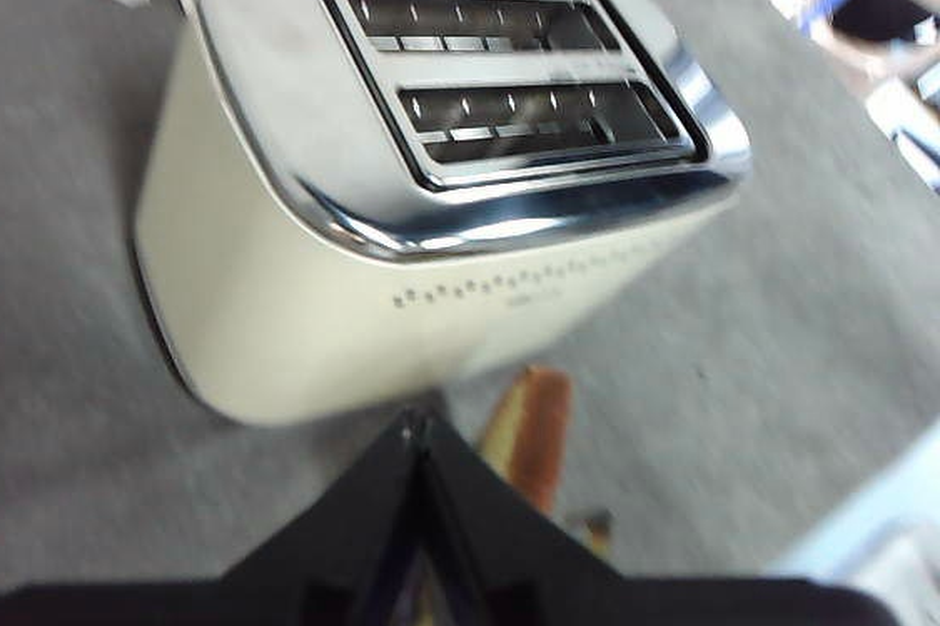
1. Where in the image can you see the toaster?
<308, 262>
